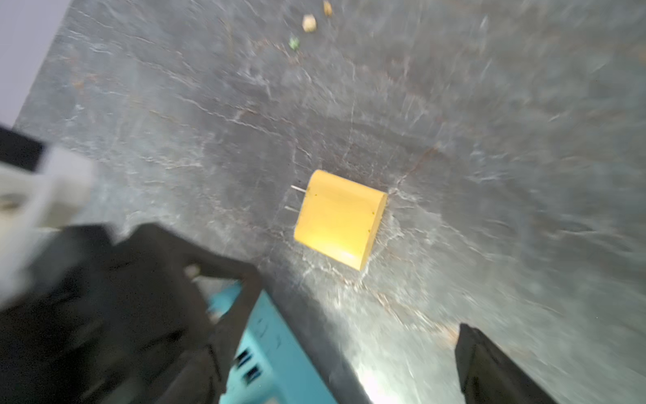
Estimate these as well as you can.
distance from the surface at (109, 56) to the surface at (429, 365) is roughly 32.0 centimeters
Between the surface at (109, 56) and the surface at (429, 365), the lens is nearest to the surface at (429, 365).
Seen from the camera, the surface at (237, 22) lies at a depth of 19.5 centimeters.
